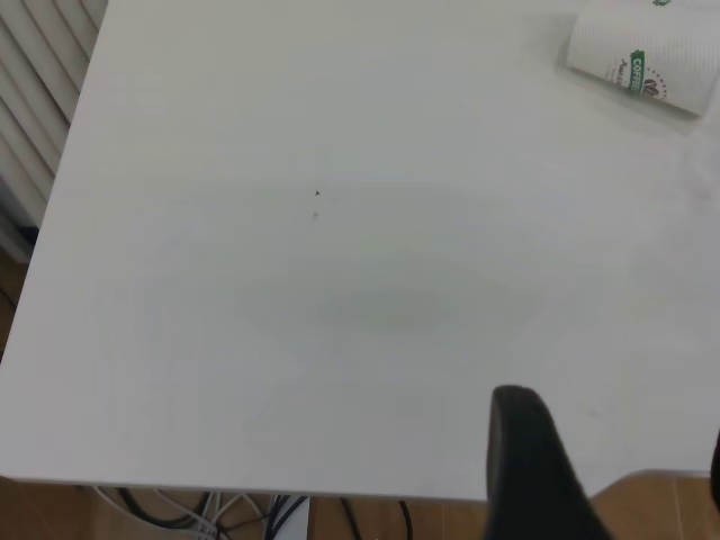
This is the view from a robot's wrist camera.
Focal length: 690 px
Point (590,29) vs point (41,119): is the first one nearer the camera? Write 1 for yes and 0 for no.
1
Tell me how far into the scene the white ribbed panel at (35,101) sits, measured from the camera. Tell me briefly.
Estimated at 107.9 centimetres.
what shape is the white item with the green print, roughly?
Roughly cylindrical
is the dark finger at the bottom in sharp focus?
No, it's blurry compared with the tabletop.
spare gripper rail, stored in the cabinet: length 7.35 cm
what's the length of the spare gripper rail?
The spare gripper rail is 7.35 cm long.
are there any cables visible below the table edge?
Yes, several
